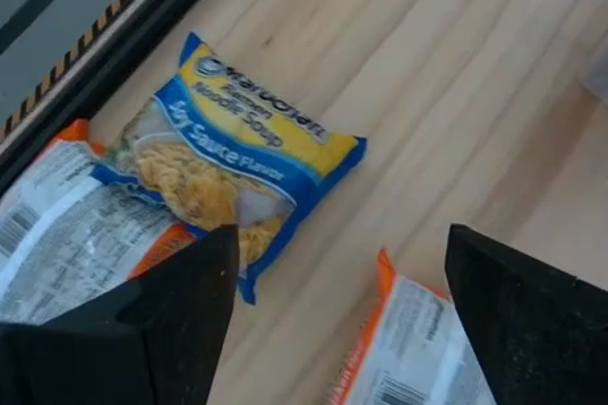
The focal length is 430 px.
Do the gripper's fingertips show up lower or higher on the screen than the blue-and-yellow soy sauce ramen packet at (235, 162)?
lower
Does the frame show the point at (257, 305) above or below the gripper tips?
below
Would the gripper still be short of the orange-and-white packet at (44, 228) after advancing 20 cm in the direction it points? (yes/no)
no
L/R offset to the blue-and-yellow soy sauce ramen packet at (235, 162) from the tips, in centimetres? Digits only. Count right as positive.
-5.2
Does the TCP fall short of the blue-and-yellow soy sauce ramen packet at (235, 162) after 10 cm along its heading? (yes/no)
yes
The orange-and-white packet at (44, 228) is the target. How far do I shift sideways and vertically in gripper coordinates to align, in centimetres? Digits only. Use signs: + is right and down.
(-16.5, 5.8)
